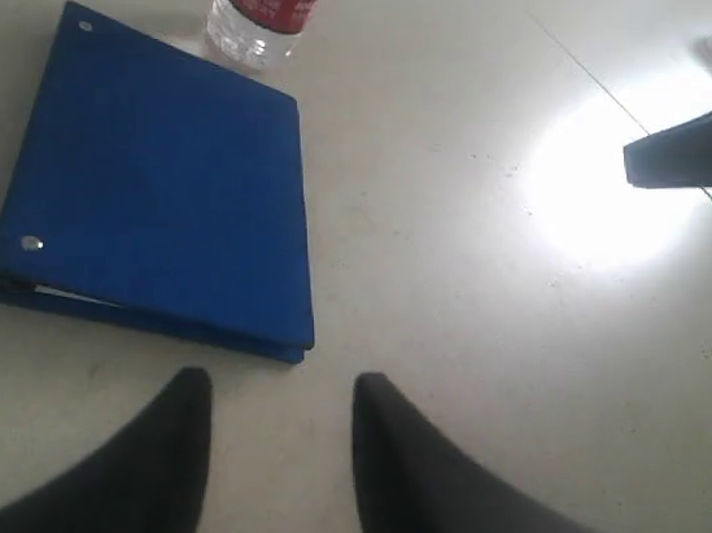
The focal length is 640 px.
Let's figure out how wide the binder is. The estimated width of the binder is 5.6 in.
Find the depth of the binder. The distance between the lens and the binder is 11.6 in.
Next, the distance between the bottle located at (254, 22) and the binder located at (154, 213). The direct distance between the bottle located at (254, 22) and the binder located at (154, 213) works out to 7.2 in.
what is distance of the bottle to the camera In camera coordinates, the bottle has a depth of 16.3 in.
